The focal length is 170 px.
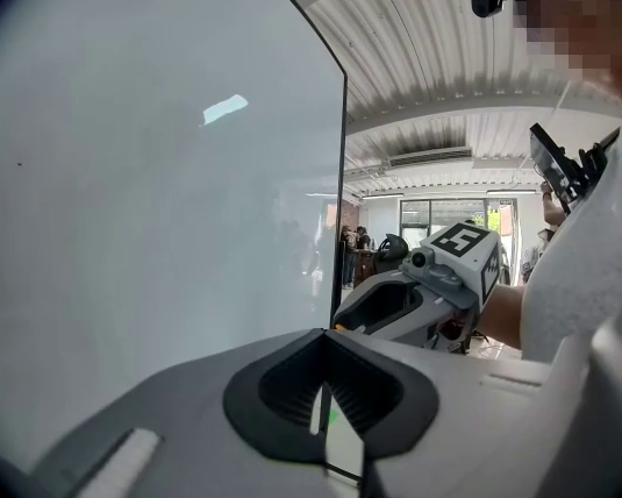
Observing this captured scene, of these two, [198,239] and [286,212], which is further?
[286,212]

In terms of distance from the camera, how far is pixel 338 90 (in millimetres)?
421

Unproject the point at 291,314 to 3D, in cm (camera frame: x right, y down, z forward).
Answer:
(-4.0, 13.1, 33.9)

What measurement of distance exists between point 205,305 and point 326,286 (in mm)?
299

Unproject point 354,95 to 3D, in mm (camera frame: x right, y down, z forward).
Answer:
(514, -1902, 1712)

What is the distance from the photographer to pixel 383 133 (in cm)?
235.2

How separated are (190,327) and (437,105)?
2.76 meters

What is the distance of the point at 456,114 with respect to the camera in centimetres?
136.7

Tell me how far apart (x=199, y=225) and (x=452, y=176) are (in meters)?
4.86

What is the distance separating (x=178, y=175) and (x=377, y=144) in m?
3.38

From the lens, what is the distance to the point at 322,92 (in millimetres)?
358

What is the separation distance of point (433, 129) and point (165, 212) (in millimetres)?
3203

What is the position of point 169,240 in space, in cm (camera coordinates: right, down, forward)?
(-14.9, -0.8, 15.7)

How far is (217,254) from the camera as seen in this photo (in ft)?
0.69

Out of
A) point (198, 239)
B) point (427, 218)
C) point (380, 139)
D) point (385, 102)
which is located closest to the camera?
point (198, 239)

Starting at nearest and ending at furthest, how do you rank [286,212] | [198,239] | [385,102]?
[198,239], [286,212], [385,102]

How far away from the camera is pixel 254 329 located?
26.4 cm

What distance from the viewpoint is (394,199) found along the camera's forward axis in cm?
419.2

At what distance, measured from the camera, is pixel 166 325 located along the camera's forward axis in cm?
15.5

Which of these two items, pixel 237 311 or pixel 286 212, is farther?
pixel 286 212

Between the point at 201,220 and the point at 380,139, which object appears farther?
the point at 380,139

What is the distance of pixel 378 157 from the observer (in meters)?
3.16

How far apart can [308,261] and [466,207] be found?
5268 mm
